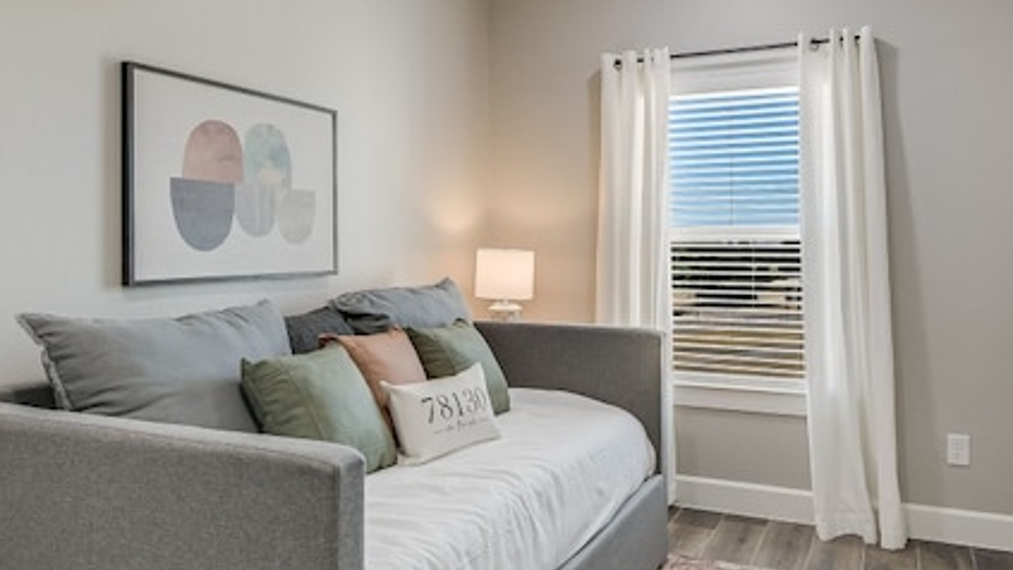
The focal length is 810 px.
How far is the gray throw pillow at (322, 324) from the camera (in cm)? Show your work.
Opposite edges: (287, 337), (347, 320)
Actual size ~ 20.4 cm
Size in the image = sqrt((347 - 287)**2 + (337 - 320)**2) = 62 px
Distance from the camera = focal length * actual size / size in the image = 810 * 20.4 / 62 = 266.5 cm
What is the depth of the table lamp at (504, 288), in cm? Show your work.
Opposite edges: (504, 248), (504, 319)
Actual size ~ 32.7 cm
Size in the image = 319 - 248 = 71 px
Distance from the camera = focal length * actual size / size in the image = 810 * 32.7 / 71 = 373.1 cm
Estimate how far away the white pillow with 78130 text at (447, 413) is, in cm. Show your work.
Opposite edges: (392, 423), (491, 399)
Actual size ~ 29.3 cm
Size in the image = sqrt((491 - 392)**2 + (423 - 399)**2) = 102 px
Distance from the camera = focal length * actual size / size in the image = 810 * 29.3 / 102 = 232.7 cm
